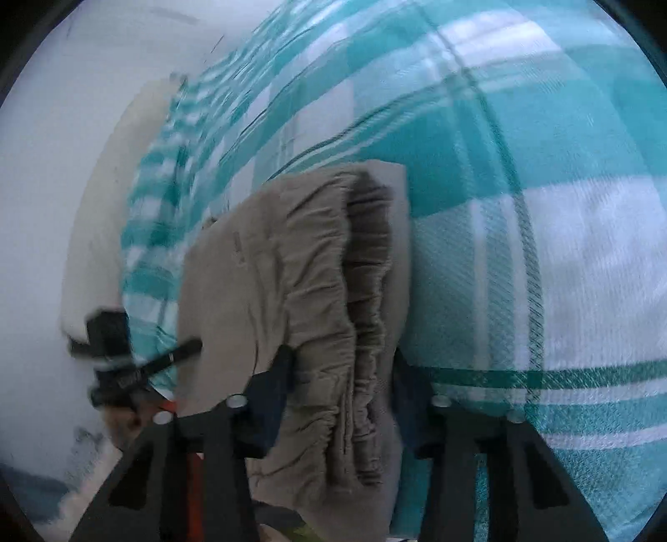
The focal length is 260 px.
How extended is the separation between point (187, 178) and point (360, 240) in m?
0.838

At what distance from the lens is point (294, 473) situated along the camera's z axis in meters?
0.097

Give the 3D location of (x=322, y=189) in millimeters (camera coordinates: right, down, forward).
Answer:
(-6, -40, 103)

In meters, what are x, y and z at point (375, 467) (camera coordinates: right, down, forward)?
(0.017, 0.081, 0.092)

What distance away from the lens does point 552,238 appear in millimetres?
73

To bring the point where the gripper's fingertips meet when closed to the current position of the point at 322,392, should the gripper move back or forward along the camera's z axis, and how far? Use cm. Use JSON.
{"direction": "back", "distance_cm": 3.2}

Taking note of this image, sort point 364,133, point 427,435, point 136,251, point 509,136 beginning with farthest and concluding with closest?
point 136,251
point 364,133
point 509,136
point 427,435

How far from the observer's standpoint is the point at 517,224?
8.3cm

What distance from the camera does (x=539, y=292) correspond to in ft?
0.251

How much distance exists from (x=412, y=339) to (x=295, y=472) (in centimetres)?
8.5

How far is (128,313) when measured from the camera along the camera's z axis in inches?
22.16

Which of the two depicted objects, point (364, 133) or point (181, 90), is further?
point (181, 90)

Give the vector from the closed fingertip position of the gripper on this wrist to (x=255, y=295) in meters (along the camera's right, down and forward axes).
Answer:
(-0.048, -0.030, 0.012)

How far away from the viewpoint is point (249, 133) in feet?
1.123

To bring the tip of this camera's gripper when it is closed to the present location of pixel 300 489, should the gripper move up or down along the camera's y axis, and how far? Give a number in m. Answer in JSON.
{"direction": "down", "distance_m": 0.062}

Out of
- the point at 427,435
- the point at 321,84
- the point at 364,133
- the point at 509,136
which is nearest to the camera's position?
the point at 427,435

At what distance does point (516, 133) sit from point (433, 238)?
0.072 meters

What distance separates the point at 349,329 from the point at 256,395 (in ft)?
0.141

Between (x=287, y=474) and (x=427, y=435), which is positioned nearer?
(x=427, y=435)

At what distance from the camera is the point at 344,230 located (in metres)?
0.100

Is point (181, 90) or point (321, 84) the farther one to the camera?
point (181, 90)

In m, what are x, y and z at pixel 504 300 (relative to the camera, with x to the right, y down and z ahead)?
(0.066, 0.006, 0.085)

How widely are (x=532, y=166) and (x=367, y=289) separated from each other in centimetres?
9.5

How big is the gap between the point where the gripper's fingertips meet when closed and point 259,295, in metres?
0.054

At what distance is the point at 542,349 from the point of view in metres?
0.072

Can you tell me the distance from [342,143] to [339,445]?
19.7 cm

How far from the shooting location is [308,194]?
0.349ft
